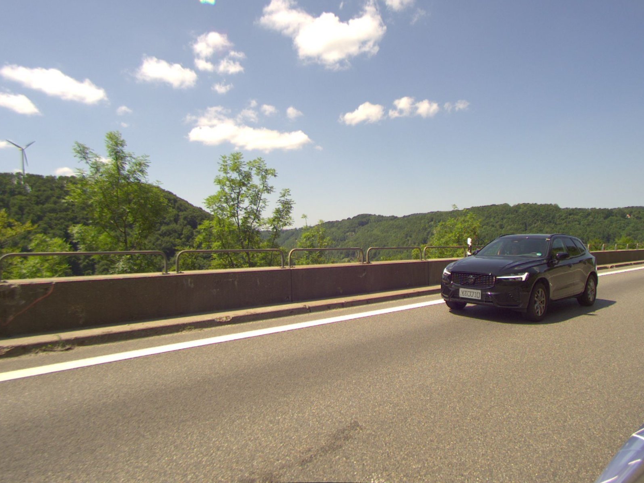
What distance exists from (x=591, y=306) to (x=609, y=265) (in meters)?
15.0

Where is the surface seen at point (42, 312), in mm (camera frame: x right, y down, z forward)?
(-4017, 986, 5780)

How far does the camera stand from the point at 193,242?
1685cm

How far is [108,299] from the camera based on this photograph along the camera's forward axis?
635 cm

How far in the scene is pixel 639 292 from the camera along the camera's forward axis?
11262mm

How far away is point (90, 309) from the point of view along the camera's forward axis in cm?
617

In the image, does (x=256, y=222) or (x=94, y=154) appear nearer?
(x=94, y=154)

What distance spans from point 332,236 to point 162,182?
10.1m

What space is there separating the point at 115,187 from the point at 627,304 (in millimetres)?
14561

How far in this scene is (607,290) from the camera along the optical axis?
11.7 metres

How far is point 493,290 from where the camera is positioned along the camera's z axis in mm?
7438

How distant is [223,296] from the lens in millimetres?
7590

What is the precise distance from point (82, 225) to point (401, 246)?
36.1 feet

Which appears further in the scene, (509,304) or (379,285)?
(379,285)

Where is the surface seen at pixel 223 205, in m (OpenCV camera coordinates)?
(-3.66, -1.28, 14.94)

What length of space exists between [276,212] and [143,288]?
31.6ft

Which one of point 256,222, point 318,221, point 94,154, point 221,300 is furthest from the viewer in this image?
point 318,221

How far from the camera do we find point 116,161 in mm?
13695

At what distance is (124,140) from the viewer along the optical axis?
1330cm

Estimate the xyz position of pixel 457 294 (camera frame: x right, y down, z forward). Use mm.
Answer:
(2676, 1019, 7926)

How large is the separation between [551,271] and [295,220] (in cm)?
1053

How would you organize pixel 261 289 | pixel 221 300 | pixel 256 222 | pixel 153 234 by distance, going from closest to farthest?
pixel 221 300
pixel 261 289
pixel 153 234
pixel 256 222

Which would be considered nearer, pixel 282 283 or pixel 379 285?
pixel 282 283
